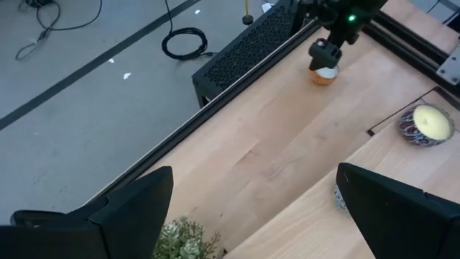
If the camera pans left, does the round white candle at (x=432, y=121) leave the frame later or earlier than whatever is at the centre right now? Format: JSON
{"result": "earlier"}
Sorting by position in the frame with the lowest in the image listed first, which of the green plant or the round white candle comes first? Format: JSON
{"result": "the green plant"}
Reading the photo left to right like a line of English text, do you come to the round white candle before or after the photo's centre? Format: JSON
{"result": "after"}
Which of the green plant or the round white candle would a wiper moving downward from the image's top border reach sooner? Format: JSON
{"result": "the round white candle"}
